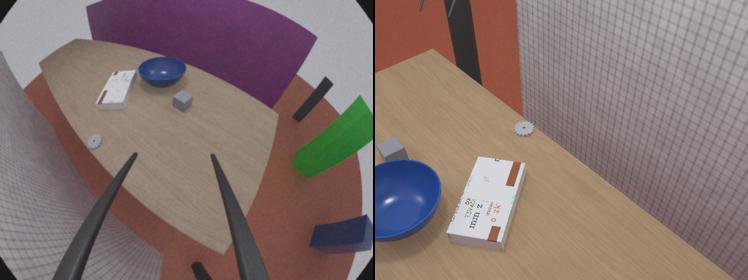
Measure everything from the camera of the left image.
Quick one: depth of the cube at pixel (182, 101)? 35.6 cm
Which is closer to the camera if you compare the gear at pixel (94, 142) and the bowl at pixel (162, 71)? The gear
From where this photo was taken, how far away is the box at pixel (117, 90)? 37.4 cm
How far is the spot at pixel (70, 228) from where the picture was taken? 30.0 cm
The spot at pixel (305, 200) — depth? 105.5 cm
How distant is the gear at pixel (94, 142) from the cube at pixel (182, 101)? 26.1 cm
Between the spot at pixel (306, 126) and the spot at pixel (79, 59), which is further from where the shot was taken? The spot at pixel (306, 126)
